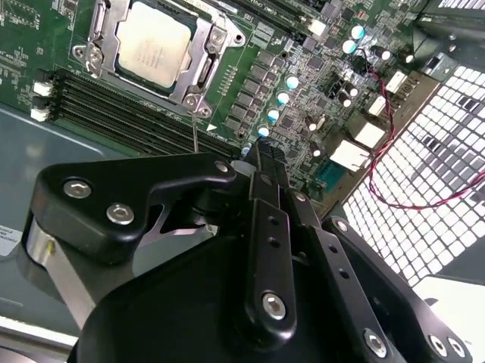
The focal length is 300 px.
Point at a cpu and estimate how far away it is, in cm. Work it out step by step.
Position in the image: (156, 41)
Endpoints: (118, 29), (183, 58)
Apparent span = √((183 − 118)² + (58 − 29)²) = 71 px
Physical span ≈ 4.4 cm
Depth = focal length × physical span / apparent span = 300 × 4.4 / 71 = 18.6 cm
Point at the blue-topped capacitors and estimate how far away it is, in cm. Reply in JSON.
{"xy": [284, 97], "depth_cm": 20.7}
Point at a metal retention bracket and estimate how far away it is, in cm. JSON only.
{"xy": [95, 34], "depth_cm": 19.2}
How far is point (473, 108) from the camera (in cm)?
14.5
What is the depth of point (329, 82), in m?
0.209
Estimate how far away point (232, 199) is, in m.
0.110
